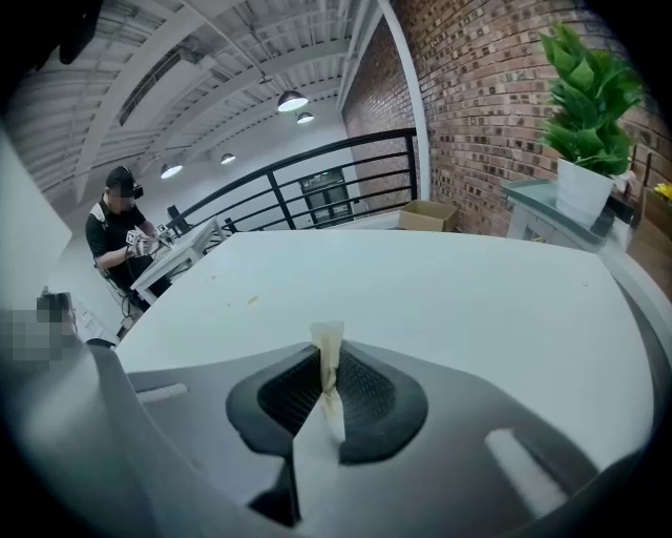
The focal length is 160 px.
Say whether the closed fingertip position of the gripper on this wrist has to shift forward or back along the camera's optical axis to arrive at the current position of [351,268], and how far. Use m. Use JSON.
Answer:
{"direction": "forward", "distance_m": 0.073}

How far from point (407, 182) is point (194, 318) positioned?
7.703ft

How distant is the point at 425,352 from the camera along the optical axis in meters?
0.089

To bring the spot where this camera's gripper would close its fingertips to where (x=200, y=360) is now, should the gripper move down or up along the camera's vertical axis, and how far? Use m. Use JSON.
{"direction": "down", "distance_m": 0.053}

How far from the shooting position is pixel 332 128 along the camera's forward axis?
451.2 cm

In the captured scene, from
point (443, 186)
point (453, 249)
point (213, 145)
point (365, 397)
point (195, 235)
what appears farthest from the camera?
point (213, 145)

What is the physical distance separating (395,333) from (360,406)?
5.6 cm

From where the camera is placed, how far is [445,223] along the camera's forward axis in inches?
38.61

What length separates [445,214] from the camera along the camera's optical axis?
1.146 m

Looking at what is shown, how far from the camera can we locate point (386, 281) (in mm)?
150

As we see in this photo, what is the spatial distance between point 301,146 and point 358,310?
6229 mm

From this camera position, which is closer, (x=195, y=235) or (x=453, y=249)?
(x=453, y=249)

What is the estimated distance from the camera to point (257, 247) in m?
0.313

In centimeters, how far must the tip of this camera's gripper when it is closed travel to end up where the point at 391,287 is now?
7.7

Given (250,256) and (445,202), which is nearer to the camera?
(250,256)

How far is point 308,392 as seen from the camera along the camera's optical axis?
7.9 cm

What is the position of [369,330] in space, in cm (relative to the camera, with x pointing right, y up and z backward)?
(2.8, -5.2, -11.6)

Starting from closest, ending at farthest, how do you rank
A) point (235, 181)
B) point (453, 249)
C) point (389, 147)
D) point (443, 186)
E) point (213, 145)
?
point (453, 249), point (443, 186), point (235, 181), point (389, 147), point (213, 145)

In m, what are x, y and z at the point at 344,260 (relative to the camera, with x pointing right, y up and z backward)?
(0.015, 0.003, -0.196)

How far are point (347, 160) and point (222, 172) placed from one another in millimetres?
4685

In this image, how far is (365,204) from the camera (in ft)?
17.428

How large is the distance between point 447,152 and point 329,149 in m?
1.007

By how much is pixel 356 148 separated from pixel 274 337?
525.9cm

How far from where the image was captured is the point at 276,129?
4.255m

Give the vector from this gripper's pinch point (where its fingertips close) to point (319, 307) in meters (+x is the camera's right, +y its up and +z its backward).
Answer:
(-0.006, 0.011, -0.041)

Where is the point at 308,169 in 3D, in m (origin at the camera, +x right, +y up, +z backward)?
(-0.883, 3.345, -5.185)

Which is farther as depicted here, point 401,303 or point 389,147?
point 389,147
